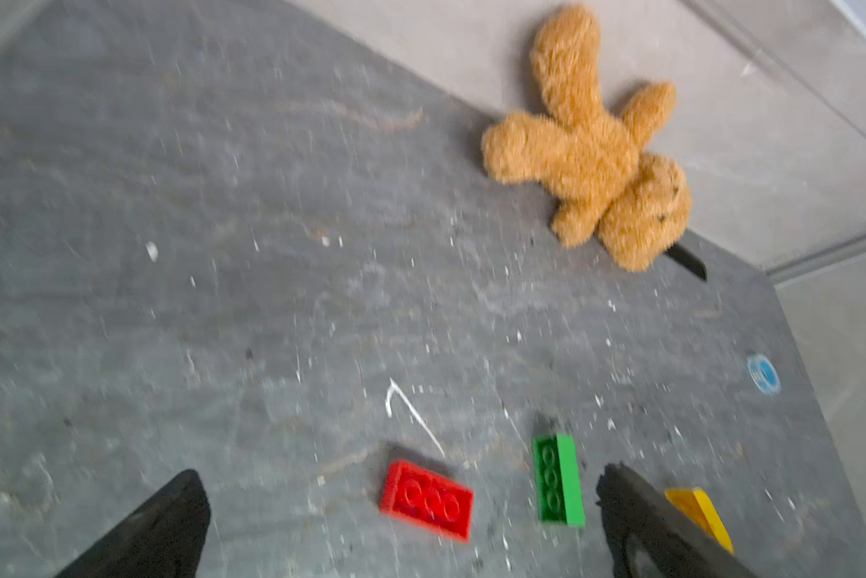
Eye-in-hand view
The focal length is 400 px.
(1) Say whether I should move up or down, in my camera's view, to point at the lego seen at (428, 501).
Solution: Down.
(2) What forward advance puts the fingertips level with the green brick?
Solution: 17.3 cm.
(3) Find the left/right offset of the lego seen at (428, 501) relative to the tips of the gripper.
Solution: 1.7 cm to the right.
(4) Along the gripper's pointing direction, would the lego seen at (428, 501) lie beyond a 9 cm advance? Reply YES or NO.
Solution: YES.
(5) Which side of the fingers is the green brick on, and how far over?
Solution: 13.0 cm to the right.
